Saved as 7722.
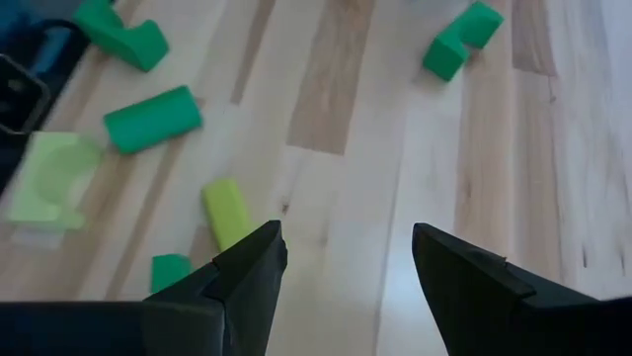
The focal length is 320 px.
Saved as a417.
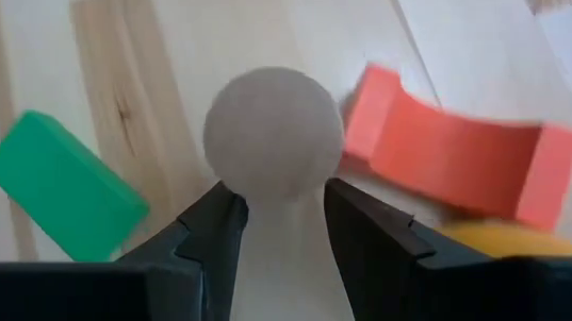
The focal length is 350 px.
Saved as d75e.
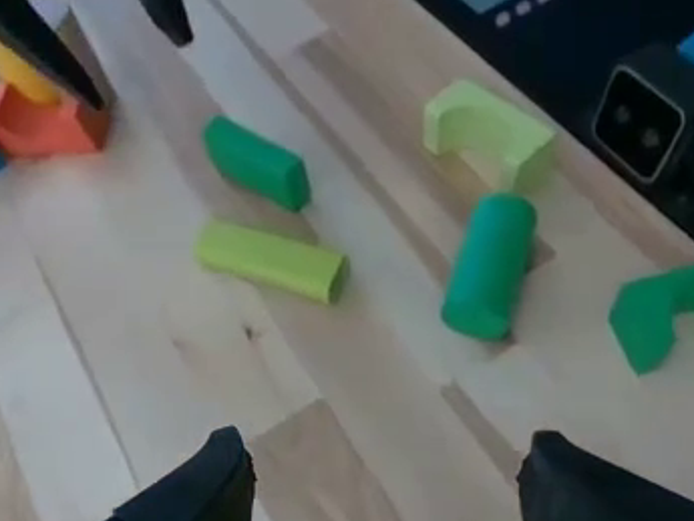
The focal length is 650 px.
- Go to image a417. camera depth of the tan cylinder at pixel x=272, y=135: 2.9 inches
